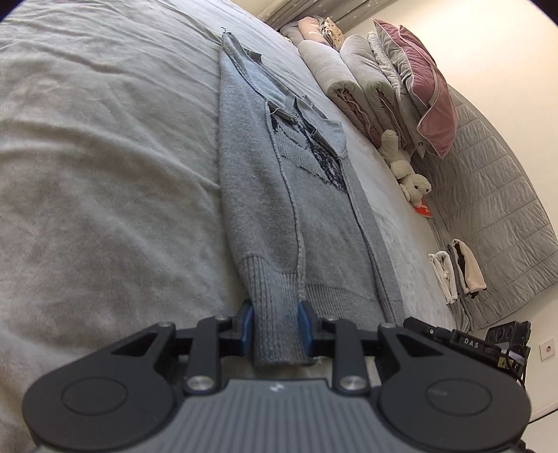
| the grey knit sweater @ (264, 194) to the white plush toy @ (408, 167) dist | 917 millimeters |
| measured depth of pixel (180, 199) | 151 millimeters |
| viewer distance to the pink pillow @ (422, 87) | 677 millimeters |
| the grey bedspread @ (104, 181) depth value | 113 millimeters |
| closer: the grey knit sweater @ (264, 194) or the white plush toy @ (408, 167) | the grey knit sweater |
